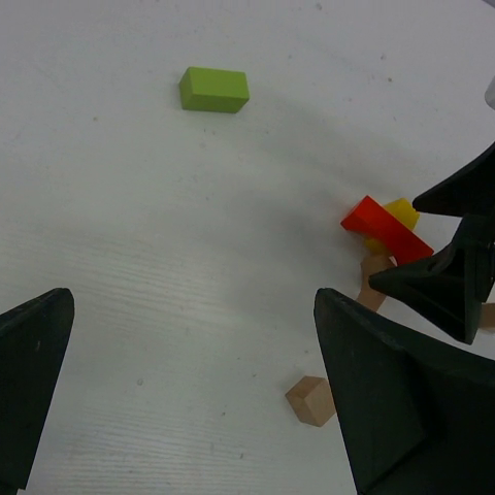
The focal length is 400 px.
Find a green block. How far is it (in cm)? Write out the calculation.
Position in the image: (208, 90)
Edge pixels: (179, 87), (247, 92)
Size in pixels = sqrt((247 - 179)^2 + (92 - 87)^2) = 68 px
Real size ≈ 5.3 cm
Distance from the camera = focal length * real size / size in pixels = 400 * 5.3 / 68 = 31.2 cm
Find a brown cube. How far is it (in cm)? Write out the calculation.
Position in the image: (309, 397)
Edge pixels: (301, 378), (324, 422)
Size in pixels = sqrt((324 - 301)^2 + (422 - 378)^2) = 50 px
Real size ≈ 3.4 cm
Distance from the camera = focal length * real size / size in pixels = 400 * 3.4 / 50 = 27.2 cm
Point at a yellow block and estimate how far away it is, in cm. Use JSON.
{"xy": [401, 208], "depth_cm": 35.1}
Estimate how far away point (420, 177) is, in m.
0.409
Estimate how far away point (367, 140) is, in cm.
38.9
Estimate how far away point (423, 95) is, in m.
0.438
